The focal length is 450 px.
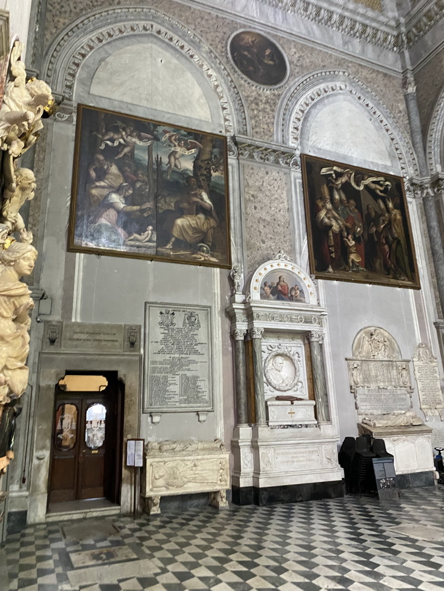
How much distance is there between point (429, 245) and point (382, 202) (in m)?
1.79

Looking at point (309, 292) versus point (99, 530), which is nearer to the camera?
point (99, 530)

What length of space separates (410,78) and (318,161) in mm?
4776

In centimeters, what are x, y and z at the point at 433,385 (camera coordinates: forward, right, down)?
(1075, 501, 213)

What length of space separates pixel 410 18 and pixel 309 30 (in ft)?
11.1

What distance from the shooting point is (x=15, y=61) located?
357 cm

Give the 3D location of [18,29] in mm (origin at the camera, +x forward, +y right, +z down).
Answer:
(4043, -1818, -2375)

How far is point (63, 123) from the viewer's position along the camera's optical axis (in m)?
8.77

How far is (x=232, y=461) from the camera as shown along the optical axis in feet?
27.3

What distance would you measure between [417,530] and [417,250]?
7736 mm

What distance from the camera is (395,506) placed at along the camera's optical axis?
746cm

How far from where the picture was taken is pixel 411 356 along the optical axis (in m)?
10.8

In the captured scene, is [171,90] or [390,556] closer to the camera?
[390,556]

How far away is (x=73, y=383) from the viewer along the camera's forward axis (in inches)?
421

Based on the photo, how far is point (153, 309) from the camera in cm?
841

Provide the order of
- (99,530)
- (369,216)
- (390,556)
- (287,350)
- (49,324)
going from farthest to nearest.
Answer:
(369,216)
(287,350)
(49,324)
(99,530)
(390,556)

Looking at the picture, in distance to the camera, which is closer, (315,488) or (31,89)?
(31,89)

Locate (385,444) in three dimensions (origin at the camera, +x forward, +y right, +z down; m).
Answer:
(9.34, 3.38, 3.08)

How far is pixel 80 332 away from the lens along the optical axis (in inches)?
305

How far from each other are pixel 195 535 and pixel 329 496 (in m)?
3.46

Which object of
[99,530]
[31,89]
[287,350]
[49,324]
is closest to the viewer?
[31,89]

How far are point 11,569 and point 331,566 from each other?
10.9ft

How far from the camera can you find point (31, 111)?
3.65m
